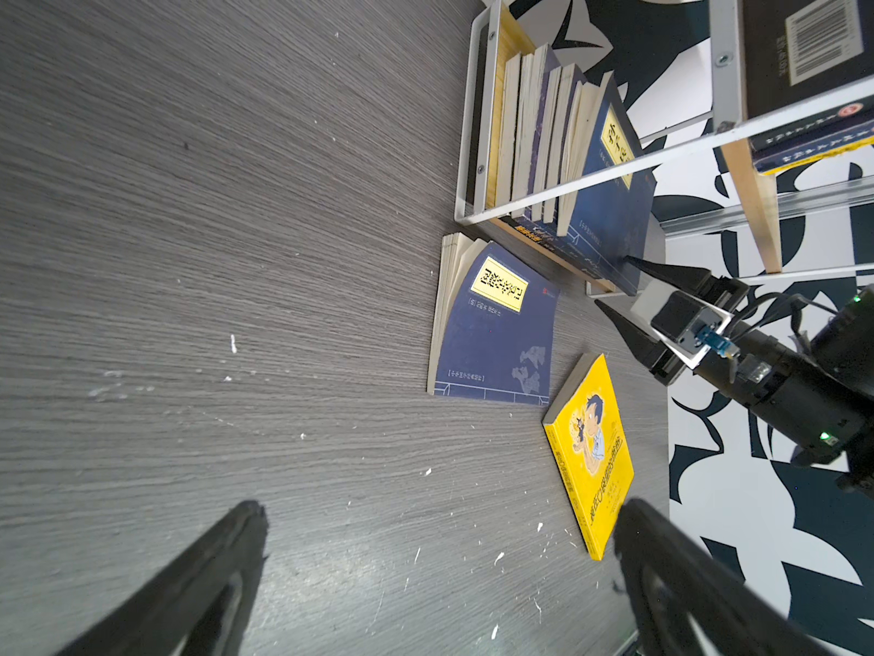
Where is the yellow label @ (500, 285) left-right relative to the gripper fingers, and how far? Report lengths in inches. right by 2.4
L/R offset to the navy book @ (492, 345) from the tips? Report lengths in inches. right by 2.2
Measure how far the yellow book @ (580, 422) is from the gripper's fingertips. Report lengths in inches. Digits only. 16.3
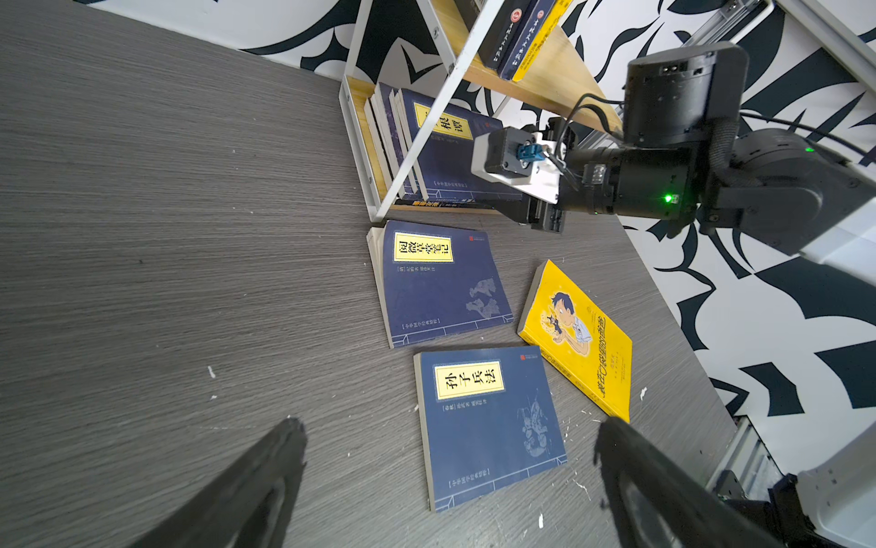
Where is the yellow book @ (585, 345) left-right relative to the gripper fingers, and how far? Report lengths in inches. right by 8.5
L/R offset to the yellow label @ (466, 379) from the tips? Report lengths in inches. right by 0.9
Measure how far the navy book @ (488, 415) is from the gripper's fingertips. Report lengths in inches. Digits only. 10.8
